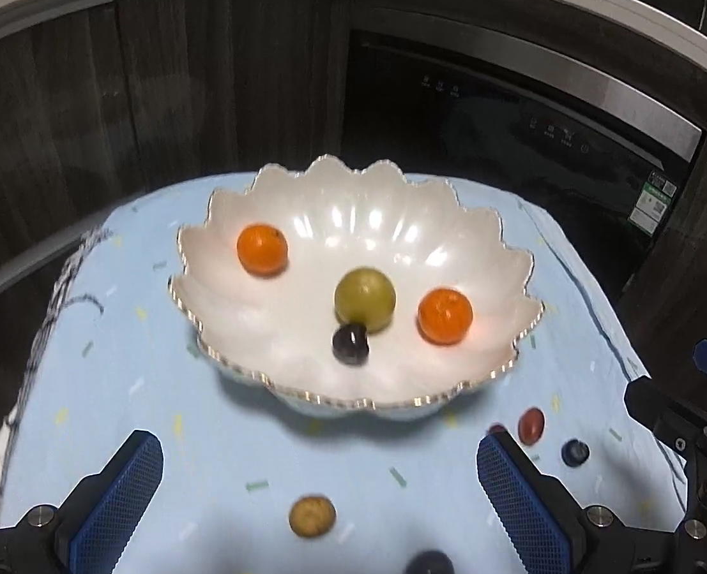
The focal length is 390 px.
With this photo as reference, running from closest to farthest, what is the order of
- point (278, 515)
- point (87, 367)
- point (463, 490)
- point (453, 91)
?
1. point (278, 515)
2. point (463, 490)
3. point (87, 367)
4. point (453, 91)

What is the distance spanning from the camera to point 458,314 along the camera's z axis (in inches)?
11.60

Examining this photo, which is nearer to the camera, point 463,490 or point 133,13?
point 463,490

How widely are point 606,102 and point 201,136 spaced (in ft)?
1.946

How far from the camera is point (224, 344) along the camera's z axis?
24.5 cm

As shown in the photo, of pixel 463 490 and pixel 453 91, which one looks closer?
pixel 463 490

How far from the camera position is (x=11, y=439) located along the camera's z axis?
0.195 meters

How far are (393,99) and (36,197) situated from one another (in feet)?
1.906

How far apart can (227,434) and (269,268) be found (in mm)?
148

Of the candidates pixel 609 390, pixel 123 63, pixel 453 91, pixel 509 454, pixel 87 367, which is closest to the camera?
pixel 509 454

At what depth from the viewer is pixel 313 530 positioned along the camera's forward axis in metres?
0.187

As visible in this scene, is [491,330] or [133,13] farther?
[133,13]

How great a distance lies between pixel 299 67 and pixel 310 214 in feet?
1.348

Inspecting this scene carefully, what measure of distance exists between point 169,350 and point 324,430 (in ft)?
0.451

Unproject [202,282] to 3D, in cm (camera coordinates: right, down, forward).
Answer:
(-11.5, -0.5, 28.7)

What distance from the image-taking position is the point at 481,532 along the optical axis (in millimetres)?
206

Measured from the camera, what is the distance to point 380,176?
396mm

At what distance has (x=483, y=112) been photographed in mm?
535

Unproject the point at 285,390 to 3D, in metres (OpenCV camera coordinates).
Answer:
(-0.035, 0.054, 0.198)

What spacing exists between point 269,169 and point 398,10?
404 millimetres

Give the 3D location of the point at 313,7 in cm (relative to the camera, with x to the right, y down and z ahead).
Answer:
(-5.6, -49.8, 56.8)

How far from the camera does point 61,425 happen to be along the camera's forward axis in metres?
0.216

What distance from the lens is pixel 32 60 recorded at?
295 millimetres
